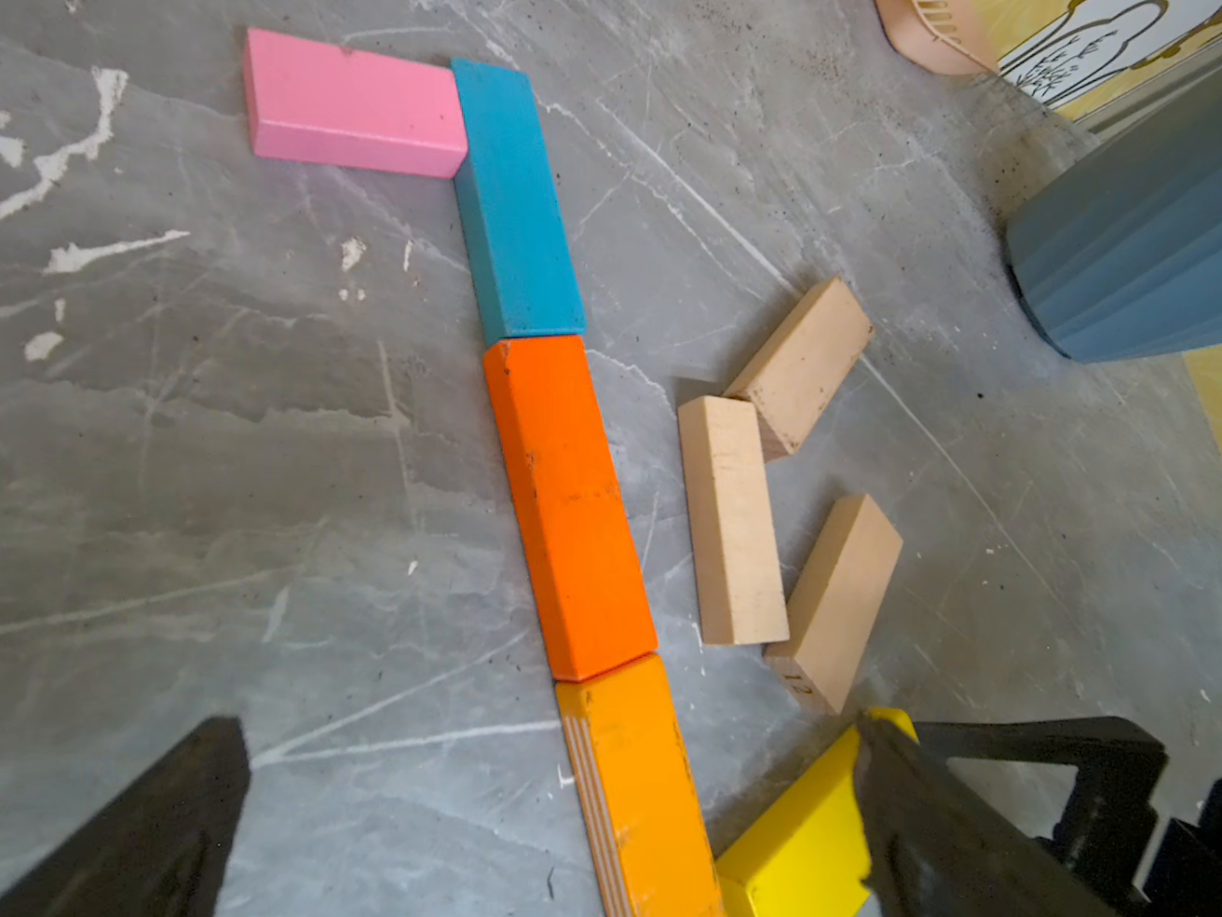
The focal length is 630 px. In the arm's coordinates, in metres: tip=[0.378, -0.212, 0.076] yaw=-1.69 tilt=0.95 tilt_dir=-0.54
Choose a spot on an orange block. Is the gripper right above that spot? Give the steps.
Orange block: at (598, 624)
Going straight down, the gripper lands at: (399, 719)
Offset right in the picture: about 0.049 m
Offset up in the picture: about 0.021 m
Picture right, in the arm's axes = (cos(yaw), sin(yaw)) = (cos(-1.69), sin(-1.69)) = (-0.119, -0.993)
Picture up, in the arm's axes = (-sin(yaw), cos(yaw)) = (0.993, -0.119)
Move = offset right * picture right + offset up * picture up = 0.049 * (-0.119, -0.993) + 0.021 * (0.993, -0.119) = (0.015, -0.051) m
New position = tip + move = (0.378, -0.212) + (0.015, -0.051) = (0.393, -0.263) m
Distance to move = sqrt(0.015^2 + (-0.051)^2) = 0.053 m
Lined up (within 0.02 m)? 0.053 >= 0.02, so no
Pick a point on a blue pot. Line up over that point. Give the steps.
Blue pot: at (1175, 248)
Going straight down, the gripper lands at: (399, 719)
Offset right in the picture: about 0.363 m
Offset up in the picture: about 0.193 m
Picture right, in the arm's axes = (cos(yaw), sin(yaw)) = (cos(-1.69), sin(-1.69)) = (-0.119, -0.993)
Picture up, in the arm's axes = (-sin(yaw), cos(yaw)) = (0.993, -0.119)
Move = offset right * picture right + offset up * picture up = 0.363 * (-0.119, -0.993) + 0.193 * (0.993, -0.119) = (0.148, -0.383) m
New position = tip + move = (0.378, -0.212) + (0.148, -0.383) = (0.526, -0.595) m
Distance to move = sqrt(0.148^2 + (-0.383)^2) = 0.411 m
Lined up to begin with (within 0.02 m)? 0.411 >= 0.02, so no
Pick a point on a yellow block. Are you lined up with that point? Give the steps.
Yellow block: at (796, 862)
Going straight down, the gripper lands at: (399, 719)
Offset right in the picture: about 0.113 m
Offset up in the picture: about -0.038 m
Picture right, in the arm's axes = (cos(yaw), sin(yaw)) = (cos(-1.69), sin(-1.69)) = (-0.119, -0.993)
Picture up, in the arm's axes = (-sin(yaw), cos(yaw)) = (0.993, -0.119)
Move = offset right * picture right + offset up * picture up = 0.113 * (-0.119, -0.993) + (-0.038) * (0.993, -0.119) = (-0.051, -0.108) m
New position = tip + move = (0.378, -0.212) + (-0.051, -0.108) = (0.327, -0.320) m
Distance to move = sqrt((-0.051)^2 + (-0.108)^2) = 0.119 m
Lined up (within 0.02 m)? 0.119 >= 0.02, so no
